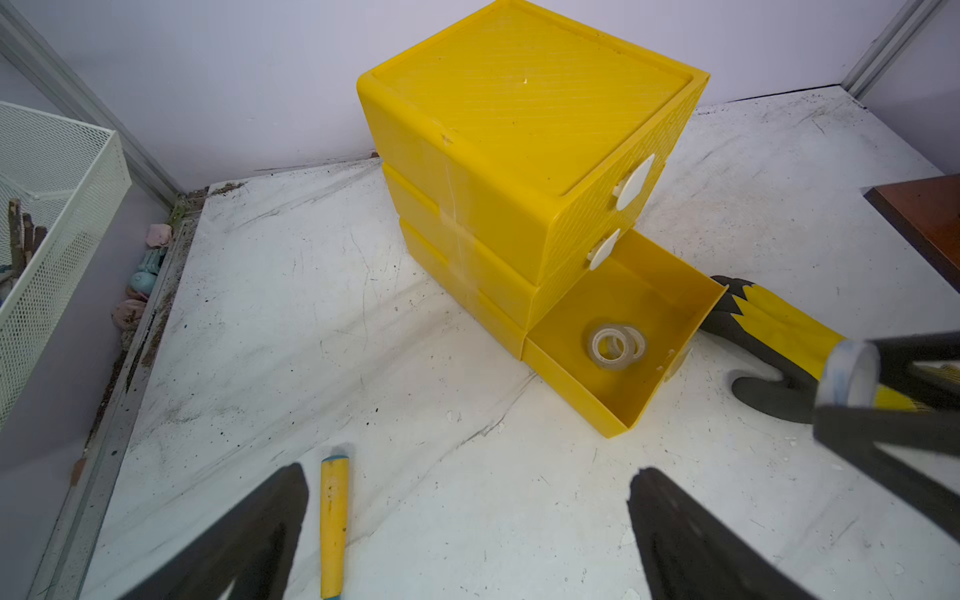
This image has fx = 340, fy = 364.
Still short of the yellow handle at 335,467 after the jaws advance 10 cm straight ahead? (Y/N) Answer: Y
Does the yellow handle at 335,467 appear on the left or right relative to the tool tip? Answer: Left
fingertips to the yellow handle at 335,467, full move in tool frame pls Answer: Left: 12.9 cm, down: 19.1 cm and forward: 15.3 cm
